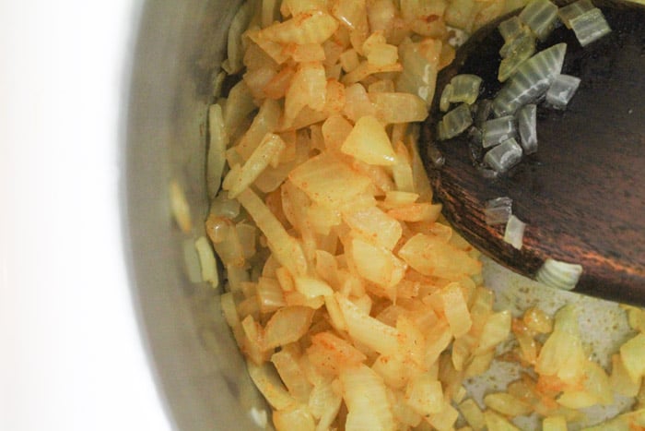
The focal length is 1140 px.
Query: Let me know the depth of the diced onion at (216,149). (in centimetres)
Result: About 28.8 cm
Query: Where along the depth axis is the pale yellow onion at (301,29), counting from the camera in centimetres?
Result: About 27.9 cm
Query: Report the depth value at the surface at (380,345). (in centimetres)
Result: About 28.8 cm
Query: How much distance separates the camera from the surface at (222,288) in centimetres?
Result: About 29.5 cm
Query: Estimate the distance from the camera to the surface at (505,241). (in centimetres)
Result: About 28.4 cm
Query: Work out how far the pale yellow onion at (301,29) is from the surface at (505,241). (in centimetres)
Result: About 7.3 cm
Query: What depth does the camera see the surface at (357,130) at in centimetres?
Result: About 28.1 cm
